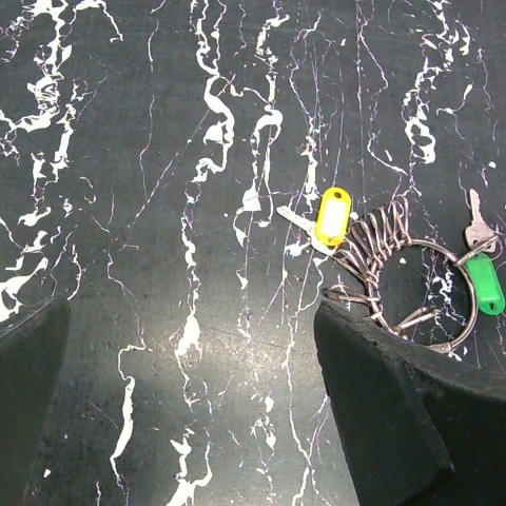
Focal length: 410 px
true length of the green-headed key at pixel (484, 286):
1.8 in
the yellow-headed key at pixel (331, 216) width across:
0.9 in
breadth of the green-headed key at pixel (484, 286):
0.7 in
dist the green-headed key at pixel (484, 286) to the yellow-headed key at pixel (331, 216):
4.9 in
